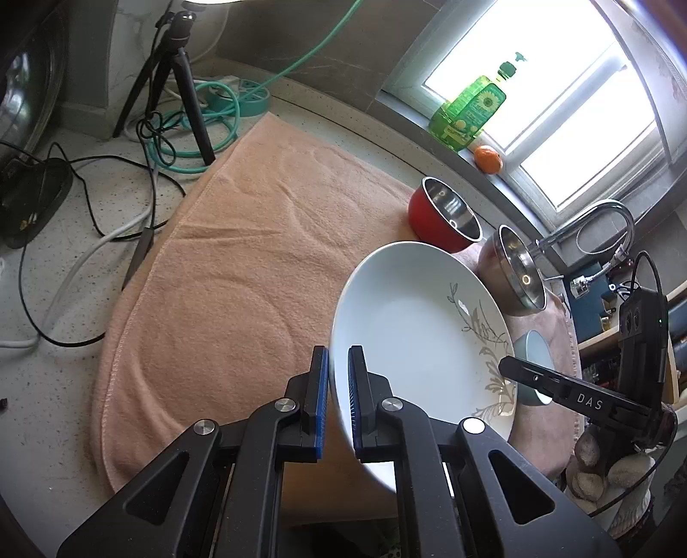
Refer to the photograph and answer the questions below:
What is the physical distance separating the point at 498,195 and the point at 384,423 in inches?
25.44

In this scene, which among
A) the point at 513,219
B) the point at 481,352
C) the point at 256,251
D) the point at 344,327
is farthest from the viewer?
the point at 513,219

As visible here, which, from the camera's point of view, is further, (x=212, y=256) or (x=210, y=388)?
(x=212, y=256)

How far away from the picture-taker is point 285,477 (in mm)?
154

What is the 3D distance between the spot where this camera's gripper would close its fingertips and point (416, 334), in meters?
0.07

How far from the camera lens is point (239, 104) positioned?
331 millimetres

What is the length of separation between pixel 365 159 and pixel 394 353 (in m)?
0.39

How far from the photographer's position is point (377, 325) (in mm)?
164

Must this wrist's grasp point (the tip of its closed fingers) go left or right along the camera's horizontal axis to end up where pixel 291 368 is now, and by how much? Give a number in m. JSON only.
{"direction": "left", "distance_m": 0.036}

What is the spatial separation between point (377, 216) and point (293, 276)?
0.15 m

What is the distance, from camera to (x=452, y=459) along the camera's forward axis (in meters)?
0.06

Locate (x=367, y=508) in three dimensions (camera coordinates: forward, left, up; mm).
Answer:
(163, -25, -189)

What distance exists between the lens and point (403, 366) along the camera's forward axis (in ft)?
0.54

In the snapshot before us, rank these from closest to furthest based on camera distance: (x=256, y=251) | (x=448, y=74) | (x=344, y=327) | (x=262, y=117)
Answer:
(x=344, y=327)
(x=256, y=251)
(x=262, y=117)
(x=448, y=74)

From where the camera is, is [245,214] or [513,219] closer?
[245,214]

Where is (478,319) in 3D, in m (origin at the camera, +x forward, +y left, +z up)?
(0.198, -0.117, -0.029)

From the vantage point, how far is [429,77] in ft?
1.49

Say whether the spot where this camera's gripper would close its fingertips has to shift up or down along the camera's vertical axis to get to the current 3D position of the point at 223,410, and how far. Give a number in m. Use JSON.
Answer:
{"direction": "down", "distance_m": 0.053}

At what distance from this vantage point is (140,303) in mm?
156

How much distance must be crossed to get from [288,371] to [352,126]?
482 millimetres

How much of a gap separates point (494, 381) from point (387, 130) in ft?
1.59

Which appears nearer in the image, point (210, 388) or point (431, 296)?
point (210, 388)

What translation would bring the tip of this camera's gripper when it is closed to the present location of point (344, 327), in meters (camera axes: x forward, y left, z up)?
(0.007, -0.003, 0.012)

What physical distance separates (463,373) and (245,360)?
16.7cm

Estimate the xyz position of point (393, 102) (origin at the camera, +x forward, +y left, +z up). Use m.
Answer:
(0.464, -0.119, 0.396)

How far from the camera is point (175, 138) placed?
0.910 ft

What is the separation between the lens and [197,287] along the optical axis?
18.7cm
